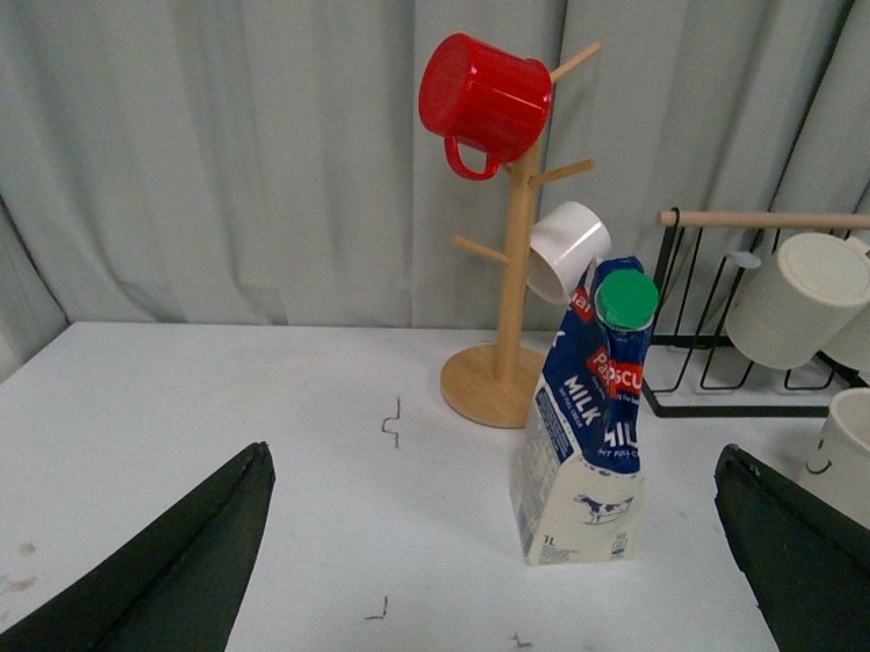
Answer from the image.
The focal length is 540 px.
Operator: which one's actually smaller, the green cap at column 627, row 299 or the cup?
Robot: green cap
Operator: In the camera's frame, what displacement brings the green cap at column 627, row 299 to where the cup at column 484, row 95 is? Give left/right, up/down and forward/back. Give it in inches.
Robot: 2.6 to the left, 5.5 up, 3.0 forward
